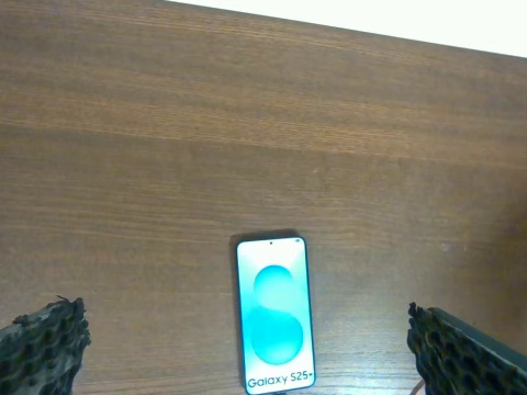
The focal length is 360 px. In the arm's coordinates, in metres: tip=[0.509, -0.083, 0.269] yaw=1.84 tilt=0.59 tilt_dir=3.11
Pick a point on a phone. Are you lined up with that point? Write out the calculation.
Phone: at (272, 261)
Spot straight below the gripper: (202, 258)
Offset right in the picture ≈ 0.073 m
Offset up in the picture ≈ -0.003 m
Picture right, in the arm's axes = (cos(yaw), sin(yaw)) = (cos(1.84), sin(1.84)) = (-0.266, 0.964)
Picture up, in the arm's axes = (-sin(yaw), cos(yaw)) = (-0.964, -0.266)
Move = offset right · picture right + offset up · picture up = 0.073 · (-0.266, 0.964) + (-0.003) · (-0.964, -0.266) = (-0.017, 0.071) m
Target = tip + move = (0.509, -0.083) + (-0.017, 0.071) = (0.492, -0.012) m
Length of the move = √((-0.017)² + 0.071²) = 0.073 m
Lined up (within 0.02 m)? 0.073 ≥ 0.02, so no
